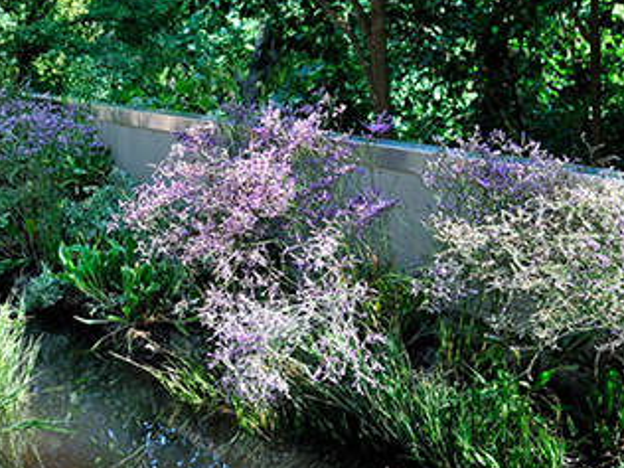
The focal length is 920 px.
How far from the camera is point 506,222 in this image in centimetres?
369

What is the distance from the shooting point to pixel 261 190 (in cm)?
419

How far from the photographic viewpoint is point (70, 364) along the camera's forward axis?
15.0 ft

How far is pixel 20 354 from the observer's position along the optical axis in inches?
168

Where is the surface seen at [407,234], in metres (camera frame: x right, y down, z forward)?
(0.46, 0.00, 4.59)

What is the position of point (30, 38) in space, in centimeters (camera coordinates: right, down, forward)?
(-331, -231, 1056)

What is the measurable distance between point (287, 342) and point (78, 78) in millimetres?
7482

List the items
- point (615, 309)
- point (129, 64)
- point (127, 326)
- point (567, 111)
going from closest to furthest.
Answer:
point (615, 309), point (127, 326), point (567, 111), point (129, 64)

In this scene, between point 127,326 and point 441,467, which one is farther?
point 127,326

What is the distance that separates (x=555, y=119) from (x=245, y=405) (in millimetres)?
3494

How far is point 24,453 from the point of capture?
3550 millimetres

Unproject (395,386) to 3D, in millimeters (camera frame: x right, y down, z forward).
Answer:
(315, 581, 3554)

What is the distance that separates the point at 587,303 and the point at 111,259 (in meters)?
2.85

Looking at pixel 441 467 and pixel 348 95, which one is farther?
pixel 348 95

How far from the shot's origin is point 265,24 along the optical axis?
680cm

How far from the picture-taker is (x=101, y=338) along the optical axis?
482cm

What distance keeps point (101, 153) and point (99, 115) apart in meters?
0.34

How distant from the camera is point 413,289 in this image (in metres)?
3.78

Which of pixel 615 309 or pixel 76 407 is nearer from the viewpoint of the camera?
pixel 615 309

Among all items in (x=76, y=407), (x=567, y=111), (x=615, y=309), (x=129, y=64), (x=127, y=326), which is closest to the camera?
(x=615, y=309)

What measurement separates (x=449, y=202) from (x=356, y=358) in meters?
1.01

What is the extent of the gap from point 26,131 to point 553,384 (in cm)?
418

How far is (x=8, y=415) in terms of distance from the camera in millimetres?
3810
